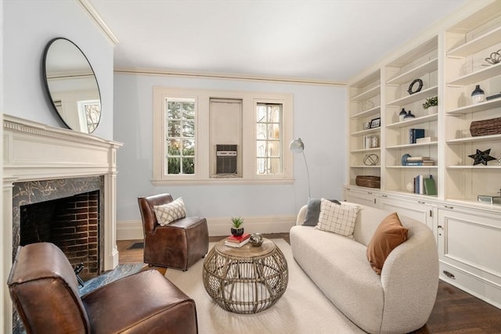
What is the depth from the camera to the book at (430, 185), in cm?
288.7
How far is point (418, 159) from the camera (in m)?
3.015
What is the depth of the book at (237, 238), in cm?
223.8
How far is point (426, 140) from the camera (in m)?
2.896
